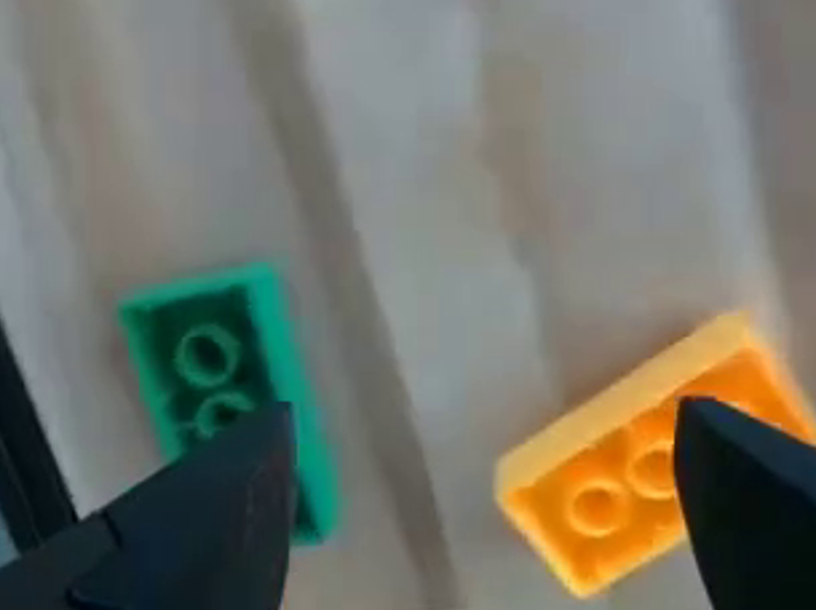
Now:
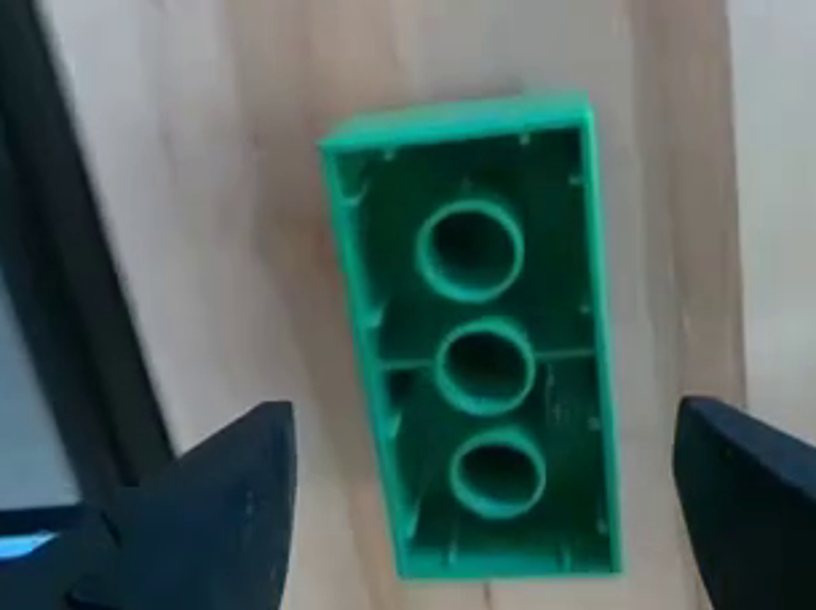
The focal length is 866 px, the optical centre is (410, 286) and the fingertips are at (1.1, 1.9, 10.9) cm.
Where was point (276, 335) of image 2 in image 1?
[128, 424]
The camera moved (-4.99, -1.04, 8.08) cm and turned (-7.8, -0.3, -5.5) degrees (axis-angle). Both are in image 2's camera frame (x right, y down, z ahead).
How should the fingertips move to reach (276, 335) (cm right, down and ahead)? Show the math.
In image 1: (128, 424)
Lens distortion: small
Corrected for the turn = (128, 424) rotated by (7.8, 0.3, 5.5) degrees = (130, 278)
Disparity in x = 130 - 276 = -146 px
Pixels from centre = 130 - 410 = -280 px
Depth = (focal length · move right - pixels from centre · move ahead) / disparity = (866 · (-4.99) - (-280) · 8.08) / (-146) = (-4321.34 - (-2262.4)) / (-146) = -2058.94 / (-146) = 14.1 cm
Right of the camera = (x - centre x) · depth / focal length = (276 - 410) · 14.1 / 866 = -2.2 cm
Down from the camera = (y - centre y) · depth / focal length = (335 - 286) · 14.1 / 866 = 0.8 cm
Offset = (right, down, depth) - fingertips = (-2.2, 0.8, 14.1) - (1.1, 1.9, 10.9) = (-3.3, -1.1, 3.2) cm
Between the fingers? no
